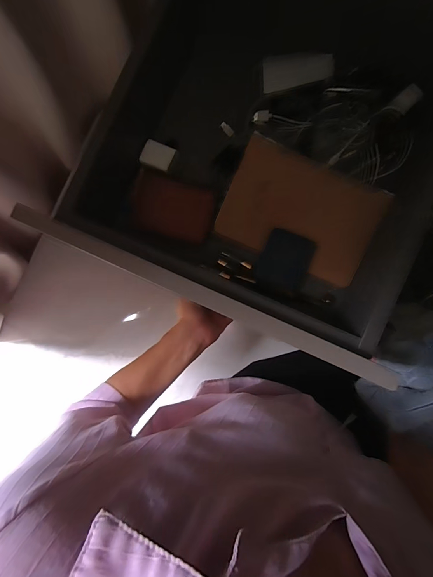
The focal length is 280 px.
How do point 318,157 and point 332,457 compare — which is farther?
point 318,157

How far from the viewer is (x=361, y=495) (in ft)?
0.71

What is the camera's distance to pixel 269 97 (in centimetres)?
40.2

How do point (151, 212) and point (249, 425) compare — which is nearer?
point (249, 425)

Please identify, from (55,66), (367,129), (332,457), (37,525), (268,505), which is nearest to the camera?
(37,525)

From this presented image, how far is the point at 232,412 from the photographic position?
0.28 metres

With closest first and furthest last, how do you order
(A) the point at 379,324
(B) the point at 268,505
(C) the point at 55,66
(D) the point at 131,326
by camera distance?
(B) the point at 268,505 → (A) the point at 379,324 → (C) the point at 55,66 → (D) the point at 131,326

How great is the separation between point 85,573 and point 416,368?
43.8 centimetres

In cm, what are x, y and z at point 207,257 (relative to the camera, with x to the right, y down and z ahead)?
(-1.3, -4.5, 40.8)

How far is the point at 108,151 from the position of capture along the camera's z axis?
0.35 metres

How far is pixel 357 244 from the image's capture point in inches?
15.52

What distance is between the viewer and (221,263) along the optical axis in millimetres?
406

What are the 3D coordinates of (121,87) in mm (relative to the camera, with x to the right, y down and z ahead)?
(-113, -238, 337)

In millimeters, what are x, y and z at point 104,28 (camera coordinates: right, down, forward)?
(-185, -432, 471)

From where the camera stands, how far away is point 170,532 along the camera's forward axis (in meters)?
0.15

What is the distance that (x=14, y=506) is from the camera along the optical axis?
0.14m

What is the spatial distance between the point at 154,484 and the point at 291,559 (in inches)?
3.38

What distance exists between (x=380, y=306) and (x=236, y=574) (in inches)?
10.39

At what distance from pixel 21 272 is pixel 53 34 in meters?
0.44

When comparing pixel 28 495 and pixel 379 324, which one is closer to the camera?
pixel 28 495

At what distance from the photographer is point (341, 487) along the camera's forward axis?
0.22 metres

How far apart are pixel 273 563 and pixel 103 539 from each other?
86 mm

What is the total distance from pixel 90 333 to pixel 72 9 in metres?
0.57
